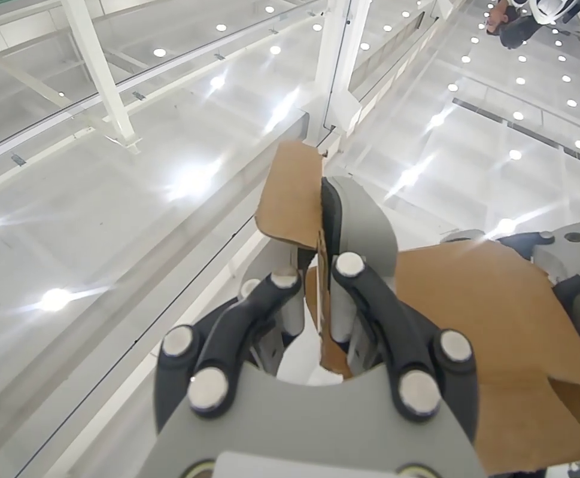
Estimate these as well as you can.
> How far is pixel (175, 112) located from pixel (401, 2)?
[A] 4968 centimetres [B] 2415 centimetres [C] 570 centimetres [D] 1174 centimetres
C
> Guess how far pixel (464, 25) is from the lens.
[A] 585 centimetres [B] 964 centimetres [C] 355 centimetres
A
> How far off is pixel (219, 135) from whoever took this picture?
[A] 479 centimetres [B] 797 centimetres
A
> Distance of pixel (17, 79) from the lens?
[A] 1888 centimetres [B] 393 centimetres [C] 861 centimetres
B
